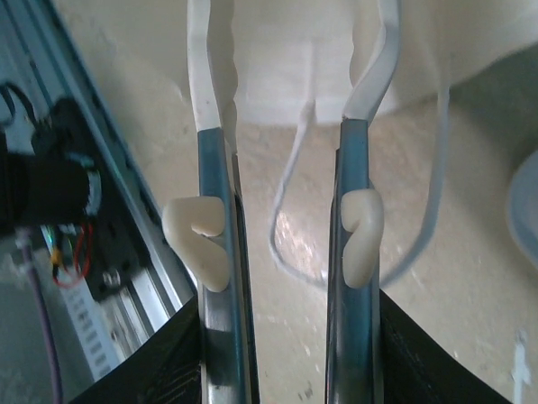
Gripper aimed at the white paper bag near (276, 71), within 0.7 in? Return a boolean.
false
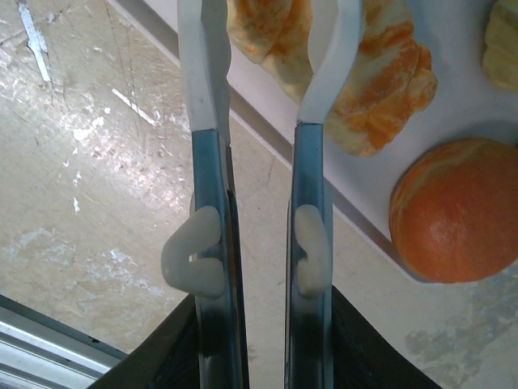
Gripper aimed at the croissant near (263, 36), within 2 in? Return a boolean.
false
